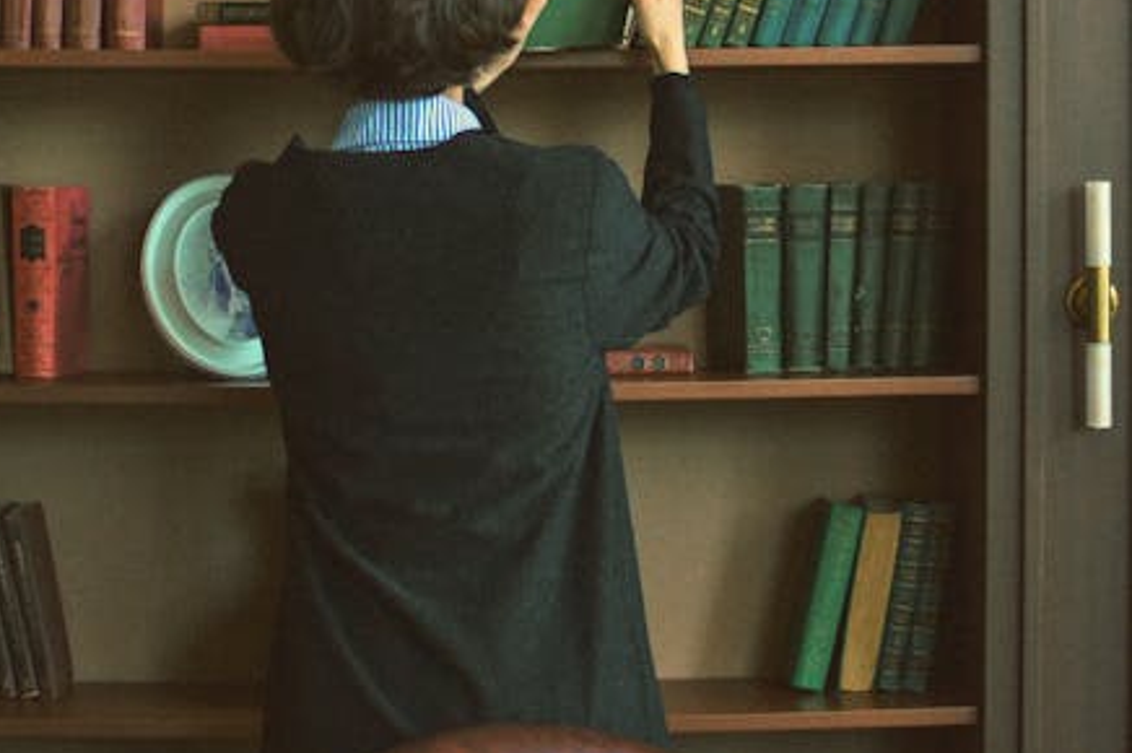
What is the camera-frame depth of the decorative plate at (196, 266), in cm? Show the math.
Edges: (189, 181), (230, 381)
True span across the line of sight ≈ 26.7 cm
Span in the image = √((230 − 189)² + (381 − 181)²) = 204 px
Focal length ≈ 2160 px
Depth = focal length × true span / span in the image = 2160 × 26.7 / 204 = 282.7 cm
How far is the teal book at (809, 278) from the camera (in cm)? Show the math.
Edges: (805, 184), (805, 374)
True span across the line of sight ≈ 24.8 cm
Span in the image = 374 − 184 = 190 px
Depth = focal length × true span / span in the image = 2160 × 24.8 / 190 = 281.9 cm
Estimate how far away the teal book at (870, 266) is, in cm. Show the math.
Edges: (876, 182), (865, 373)
True span across the line of sight ≈ 25.0 cm
Span in the image = √((876 − 865)² + (373 − 182)²) = 191 px
Depth = focal length × true span / span in the image = 2160 × 25.0 / 191 = 282.7 cm
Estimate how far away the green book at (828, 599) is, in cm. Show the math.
Edges: (847, 502), (807, 695)
True span across the line of sight ≈ 26.0 cm
Span in the image = √((847 − 807)² + (695 − 502)²) = 197 px
Depth = focal length × true span / span in the image = 2160 × 26.0 / 197 = 285.1 cm
